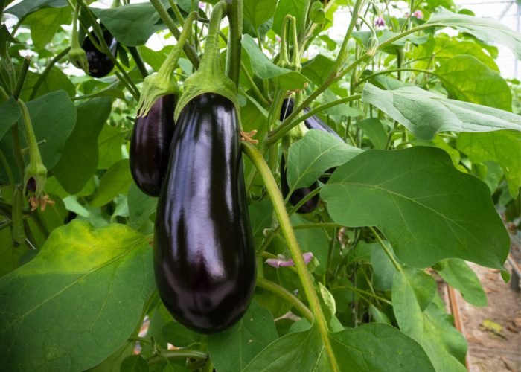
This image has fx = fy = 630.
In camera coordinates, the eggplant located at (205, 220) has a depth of forty-seven centimetres.
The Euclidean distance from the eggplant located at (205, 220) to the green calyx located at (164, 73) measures sixteen centimetres.
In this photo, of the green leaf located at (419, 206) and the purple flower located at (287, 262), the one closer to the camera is the green leaf.
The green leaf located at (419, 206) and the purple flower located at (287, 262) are nineteen centimetres apart.
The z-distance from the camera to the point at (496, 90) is seventy-five centimetres.
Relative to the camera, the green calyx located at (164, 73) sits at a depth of fifty-seven centimetres.
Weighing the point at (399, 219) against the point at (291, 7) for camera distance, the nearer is the point at (399, 219).
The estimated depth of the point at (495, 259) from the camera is fifty-one centimetres.
